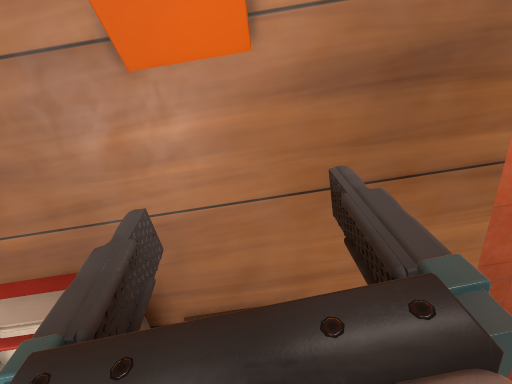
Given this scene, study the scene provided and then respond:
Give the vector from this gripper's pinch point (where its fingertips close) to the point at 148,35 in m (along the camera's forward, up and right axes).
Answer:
(0.033, 0.111, -0.062)

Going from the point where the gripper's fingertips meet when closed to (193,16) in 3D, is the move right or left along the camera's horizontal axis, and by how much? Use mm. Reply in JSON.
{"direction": "left", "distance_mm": 31}

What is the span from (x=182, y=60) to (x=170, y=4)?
0.037 metres

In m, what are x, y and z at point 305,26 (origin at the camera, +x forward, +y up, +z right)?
(0.198, 0.113, 0.034)

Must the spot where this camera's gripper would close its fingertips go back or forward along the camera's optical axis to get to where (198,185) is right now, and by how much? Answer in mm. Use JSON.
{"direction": "forward", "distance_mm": 95}

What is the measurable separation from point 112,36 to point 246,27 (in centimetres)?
8.6

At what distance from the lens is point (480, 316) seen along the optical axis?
0.208ft

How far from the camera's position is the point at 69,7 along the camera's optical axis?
0.614 ft

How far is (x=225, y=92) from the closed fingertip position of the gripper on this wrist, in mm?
106

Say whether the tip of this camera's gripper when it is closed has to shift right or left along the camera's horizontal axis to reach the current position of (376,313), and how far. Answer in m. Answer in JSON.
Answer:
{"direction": "right", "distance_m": 0.032}

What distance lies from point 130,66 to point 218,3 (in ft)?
0.248

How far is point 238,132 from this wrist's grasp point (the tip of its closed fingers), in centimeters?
9.5

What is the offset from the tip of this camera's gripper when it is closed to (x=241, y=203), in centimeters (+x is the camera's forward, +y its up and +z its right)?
(10.5, 0.0, -0.6)

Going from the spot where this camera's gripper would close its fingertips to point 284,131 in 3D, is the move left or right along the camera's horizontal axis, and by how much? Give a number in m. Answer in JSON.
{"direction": "right", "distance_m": 0.030}

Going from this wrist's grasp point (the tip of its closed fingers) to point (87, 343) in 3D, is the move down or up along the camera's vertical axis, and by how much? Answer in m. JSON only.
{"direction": "down", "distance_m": 0.024}

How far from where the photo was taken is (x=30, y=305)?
261mm

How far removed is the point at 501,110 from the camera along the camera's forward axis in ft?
0.756

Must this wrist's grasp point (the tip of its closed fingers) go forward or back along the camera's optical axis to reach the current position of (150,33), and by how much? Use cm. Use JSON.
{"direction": "forward", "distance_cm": 3.2}

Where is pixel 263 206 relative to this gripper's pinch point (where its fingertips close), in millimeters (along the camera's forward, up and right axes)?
(107, -3, 14)

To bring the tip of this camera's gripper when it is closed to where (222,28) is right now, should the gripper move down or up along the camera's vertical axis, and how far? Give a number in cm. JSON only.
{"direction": "up", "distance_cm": 11.6}
